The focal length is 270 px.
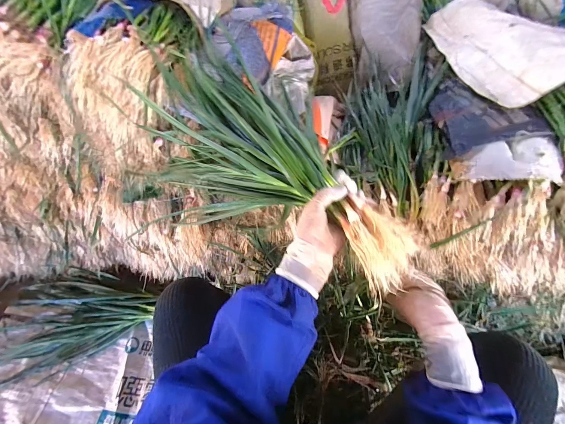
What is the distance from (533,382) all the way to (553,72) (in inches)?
21.82

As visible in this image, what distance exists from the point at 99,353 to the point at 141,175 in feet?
1.980

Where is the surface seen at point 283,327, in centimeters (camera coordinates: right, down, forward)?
(0.1, 13.6, 32.2)

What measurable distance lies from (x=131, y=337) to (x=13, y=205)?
499 mm

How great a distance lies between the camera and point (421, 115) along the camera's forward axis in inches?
27.60

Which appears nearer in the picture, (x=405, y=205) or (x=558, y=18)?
(x=405, y=205)

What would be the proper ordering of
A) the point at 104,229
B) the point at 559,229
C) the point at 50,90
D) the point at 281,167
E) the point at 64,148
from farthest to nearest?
the point at 104,229 > the point at 64,148 > the point at 50,90 > the point at 559,229 > the point at 281,167

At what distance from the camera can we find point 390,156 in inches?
26.01

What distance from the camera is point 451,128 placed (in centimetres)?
58.7

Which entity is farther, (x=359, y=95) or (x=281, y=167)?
(x=359, y=95)

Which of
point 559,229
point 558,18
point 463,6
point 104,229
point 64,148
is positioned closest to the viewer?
point 559,229

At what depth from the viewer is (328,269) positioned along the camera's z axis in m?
0.372

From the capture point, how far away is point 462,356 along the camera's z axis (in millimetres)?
315

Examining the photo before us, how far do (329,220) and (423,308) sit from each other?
16.3 centimetres

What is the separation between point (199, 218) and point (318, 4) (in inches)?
33.40

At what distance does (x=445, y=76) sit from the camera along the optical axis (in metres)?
0.703

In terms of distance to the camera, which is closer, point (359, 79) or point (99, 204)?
point (99, 204)

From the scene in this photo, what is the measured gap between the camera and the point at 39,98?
0.531 meters

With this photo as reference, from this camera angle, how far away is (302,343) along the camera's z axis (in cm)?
33.3

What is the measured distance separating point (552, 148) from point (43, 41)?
0.936 meters

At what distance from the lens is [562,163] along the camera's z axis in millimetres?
472

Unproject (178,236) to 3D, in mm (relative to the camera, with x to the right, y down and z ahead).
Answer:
(-242, 57, 634)

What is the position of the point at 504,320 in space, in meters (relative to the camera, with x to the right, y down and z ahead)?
(0.535, 0.263, 0.657)
